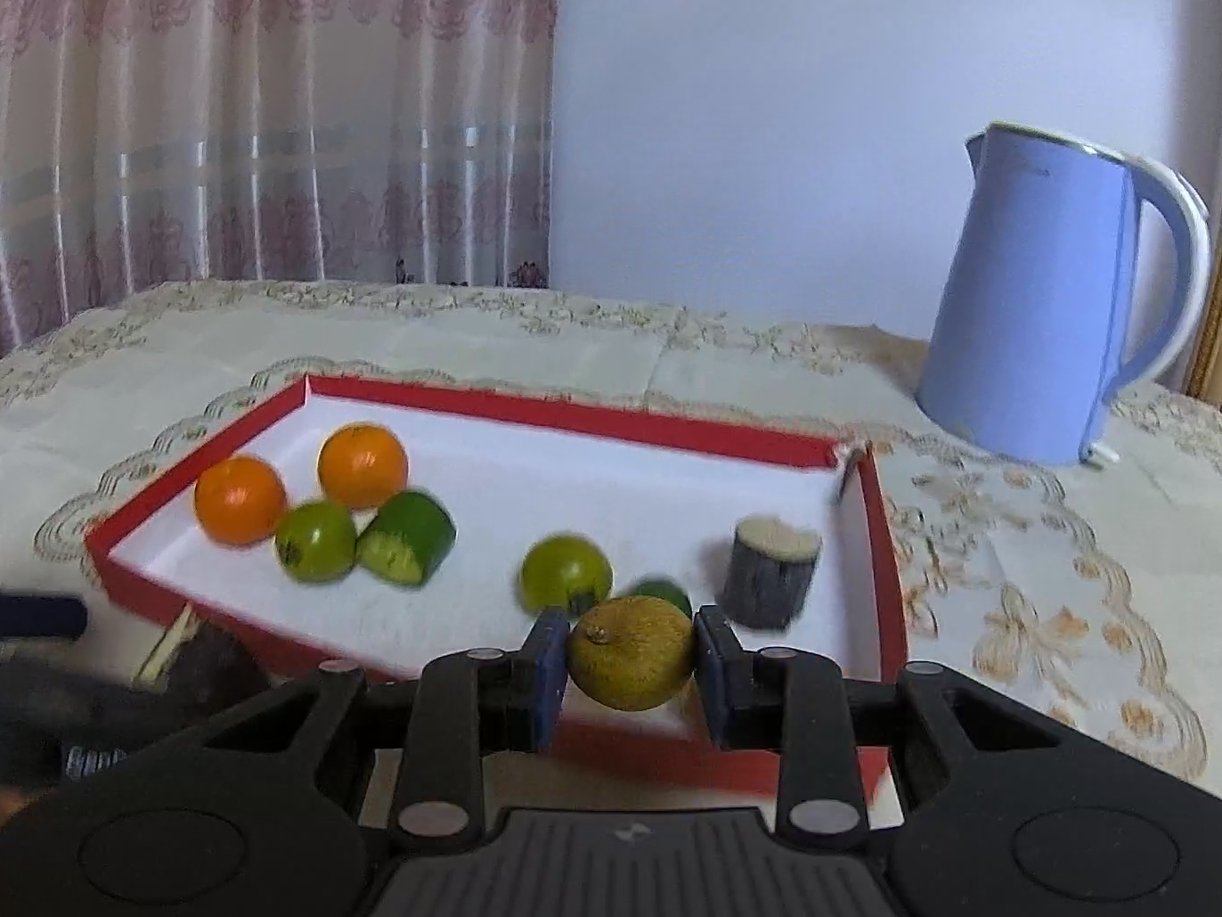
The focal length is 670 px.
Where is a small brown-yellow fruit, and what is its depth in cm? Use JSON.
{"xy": [632, 652], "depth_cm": 11.9}
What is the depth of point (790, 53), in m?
0.939
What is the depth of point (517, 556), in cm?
28.4
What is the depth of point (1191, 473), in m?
0.413
